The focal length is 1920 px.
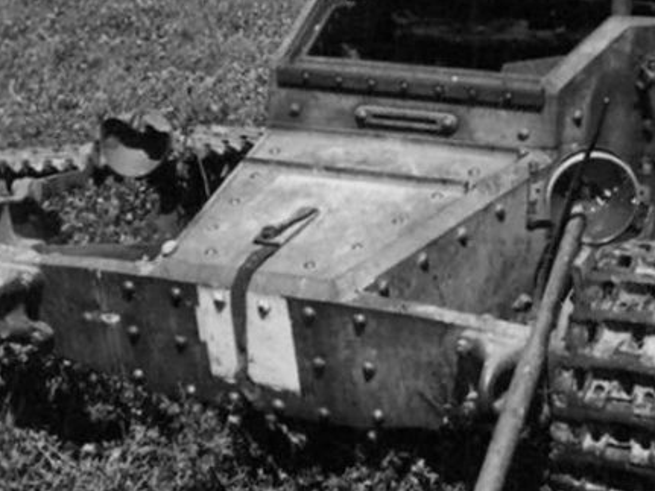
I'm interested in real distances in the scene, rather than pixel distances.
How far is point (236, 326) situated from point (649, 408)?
1.56 m

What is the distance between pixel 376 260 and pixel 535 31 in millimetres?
1564

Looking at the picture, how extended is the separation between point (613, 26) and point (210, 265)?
167 cm

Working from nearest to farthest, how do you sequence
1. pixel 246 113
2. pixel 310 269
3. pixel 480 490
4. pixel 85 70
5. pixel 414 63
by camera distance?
pixel 480 490 < pixel 310 269 < pixel 414 63 < pixel 246 113 < pixel 85 70

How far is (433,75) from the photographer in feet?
22.3

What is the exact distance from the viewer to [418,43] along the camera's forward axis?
24.6ft

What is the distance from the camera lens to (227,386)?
627cm

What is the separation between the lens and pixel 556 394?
5.31m

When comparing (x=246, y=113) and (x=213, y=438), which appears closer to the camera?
(x=213, y=438)

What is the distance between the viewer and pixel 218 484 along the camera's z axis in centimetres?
659

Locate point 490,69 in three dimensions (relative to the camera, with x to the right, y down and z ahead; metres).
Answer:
(0.61, -0.66, 7.18)

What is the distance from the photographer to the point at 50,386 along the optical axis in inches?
291

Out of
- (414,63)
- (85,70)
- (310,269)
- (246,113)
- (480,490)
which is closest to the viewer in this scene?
(480,490)

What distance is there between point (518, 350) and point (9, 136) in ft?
23.0

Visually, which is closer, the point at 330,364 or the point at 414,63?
the point at 330,364

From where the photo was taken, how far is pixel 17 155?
7329 mm

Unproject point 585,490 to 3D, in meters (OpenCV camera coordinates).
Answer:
(0.71, 0.68, 5.31)

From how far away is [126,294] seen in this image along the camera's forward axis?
20.9 ft

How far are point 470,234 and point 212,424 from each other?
1091mm

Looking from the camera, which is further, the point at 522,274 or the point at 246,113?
the point at 246,113

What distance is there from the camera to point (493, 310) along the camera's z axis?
641 centimetres

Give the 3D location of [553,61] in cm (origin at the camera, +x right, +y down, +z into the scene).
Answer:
(83, -68, 701)

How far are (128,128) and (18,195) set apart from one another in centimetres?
52
